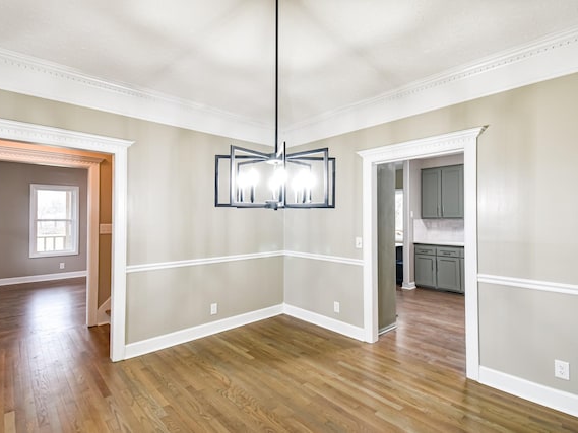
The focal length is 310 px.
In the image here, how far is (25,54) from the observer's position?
97.3 inches

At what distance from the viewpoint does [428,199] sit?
21.6ft

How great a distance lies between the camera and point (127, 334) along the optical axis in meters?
3.18

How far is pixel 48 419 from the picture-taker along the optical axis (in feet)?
7.20

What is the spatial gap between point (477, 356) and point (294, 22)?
314 centimetres

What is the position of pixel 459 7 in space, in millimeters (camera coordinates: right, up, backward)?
(1085, 1335, -2031)

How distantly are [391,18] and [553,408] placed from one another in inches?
121

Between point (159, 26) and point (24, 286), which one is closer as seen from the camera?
point (159, 26)

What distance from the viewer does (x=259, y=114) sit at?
4047 mm

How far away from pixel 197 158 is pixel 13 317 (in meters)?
3.71

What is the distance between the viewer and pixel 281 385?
8.98 feet

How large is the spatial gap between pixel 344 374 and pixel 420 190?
489 centimetres

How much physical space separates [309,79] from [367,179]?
51.2 inches

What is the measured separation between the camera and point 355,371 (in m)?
2.99

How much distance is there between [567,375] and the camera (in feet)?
7.86

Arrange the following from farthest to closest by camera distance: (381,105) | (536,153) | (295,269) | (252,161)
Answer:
(295,269) → (381,105) → (536,153) → (252,161)

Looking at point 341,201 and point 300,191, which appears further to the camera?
point 341,201

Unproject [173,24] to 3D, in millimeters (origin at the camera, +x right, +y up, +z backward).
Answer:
(-810, 1339, -2144)

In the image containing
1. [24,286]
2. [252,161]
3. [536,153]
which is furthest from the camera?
[24,286]

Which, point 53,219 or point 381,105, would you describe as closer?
point 381,105

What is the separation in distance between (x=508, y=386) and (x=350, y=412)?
137 cm

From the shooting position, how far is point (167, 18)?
208 cm

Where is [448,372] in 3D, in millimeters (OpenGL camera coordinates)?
(1491, -1468, -2982)
